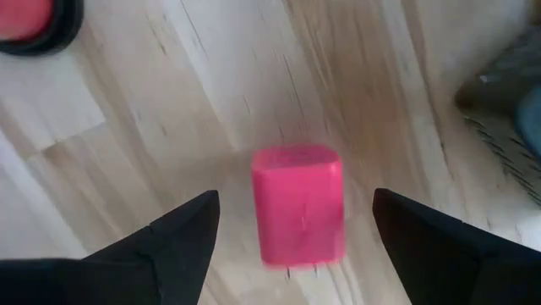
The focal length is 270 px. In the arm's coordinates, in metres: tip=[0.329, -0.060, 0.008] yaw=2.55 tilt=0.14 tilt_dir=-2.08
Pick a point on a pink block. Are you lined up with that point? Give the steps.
Pink block: pixel (297, 203)
Spot straight below the gripper: (302, 198)
Offset right in the picture ≈ -0.003 m
Offset up in the picture ≈ 0.003 m
Picture right, in the arm's axes = (cos(yaw), sin(yaw)) = (cos(2.55), sin(2.55)) = (-0.830, 0.558)
Picture up, in the arm's axes = (-sin(yaw), cos(yaw)) = (-0.558, -0.830)
Move = offset right · picture right + offset up · picture up = -0.003 · (-0.830, 0.558) + 0.003 · (-0.558, -0.830) = (0.001, -0.004) m
Goal = tip + move = (0.329, -0.060) + (0.001, -0.004) = (0.330, -0.064) m
Length of the move = √(0.001² + (-0.004)²) = 0.004 m
Lined up (within 0.02 m)? 0.004 < 0.02, so yes
